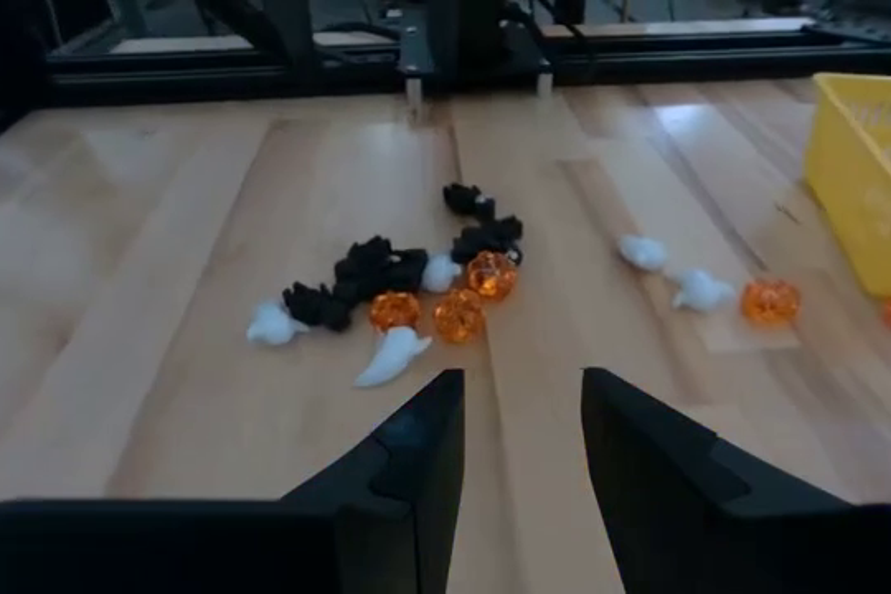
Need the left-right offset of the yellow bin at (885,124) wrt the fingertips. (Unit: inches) Around 9.3 in right.
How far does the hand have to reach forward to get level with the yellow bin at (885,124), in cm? Roughly 23.9 cm.
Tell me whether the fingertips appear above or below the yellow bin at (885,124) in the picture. In the picture, the fingertips are below the yellow bin at (885,124).
